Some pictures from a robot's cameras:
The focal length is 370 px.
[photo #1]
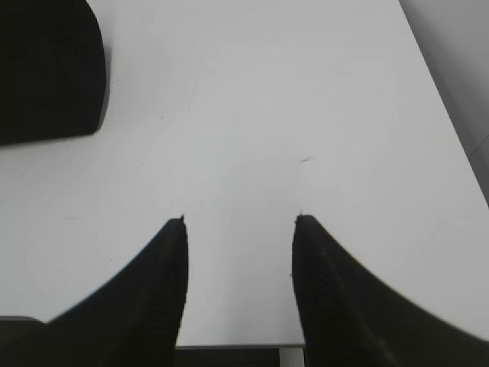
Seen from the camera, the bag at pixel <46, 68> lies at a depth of three hundred forty-two millimetres.
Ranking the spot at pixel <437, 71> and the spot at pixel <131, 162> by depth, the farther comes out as the spot at pixel <437, 71>.
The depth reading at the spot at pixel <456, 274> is three hundred twenty-three millimetres.
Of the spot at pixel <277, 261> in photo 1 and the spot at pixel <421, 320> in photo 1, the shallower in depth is the spot at pixel <421, 320> in photo 1.
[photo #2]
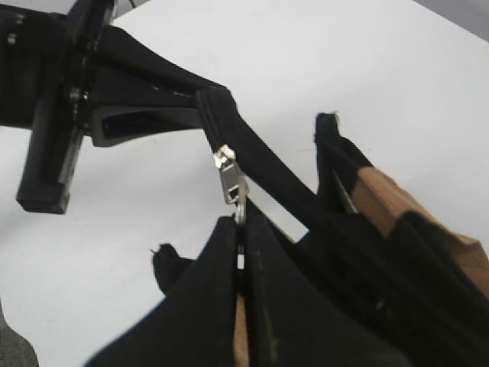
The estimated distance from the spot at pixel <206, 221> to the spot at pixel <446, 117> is two hundred forty-five millimetres.
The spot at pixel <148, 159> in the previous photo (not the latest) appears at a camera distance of three hundred seventy-nine millimetres.
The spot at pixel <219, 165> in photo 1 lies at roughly three hundred seventy-six millimetres from the camera.
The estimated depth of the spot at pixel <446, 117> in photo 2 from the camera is three hundred forty-seven millimetres.
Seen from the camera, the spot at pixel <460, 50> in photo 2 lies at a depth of three hundred seventy-eight millimetres.
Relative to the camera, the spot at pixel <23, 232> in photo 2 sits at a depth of four hundred twenty-one millimetres.
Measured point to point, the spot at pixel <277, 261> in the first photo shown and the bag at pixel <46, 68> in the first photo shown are two hundred sixty-nine millimetres apart.
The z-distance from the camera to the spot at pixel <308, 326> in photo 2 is sixty-five millimetres.
